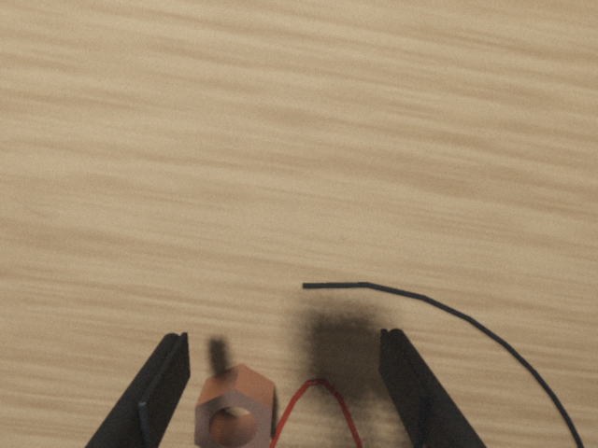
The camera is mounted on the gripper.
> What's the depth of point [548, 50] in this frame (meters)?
0.144 m.
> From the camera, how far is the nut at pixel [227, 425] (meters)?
0.167 m.
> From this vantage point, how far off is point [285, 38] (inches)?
5.5 in.
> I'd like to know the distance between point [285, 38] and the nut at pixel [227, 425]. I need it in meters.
0.202 m.
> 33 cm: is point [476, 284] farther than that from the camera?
No.
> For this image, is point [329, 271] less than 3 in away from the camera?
No.
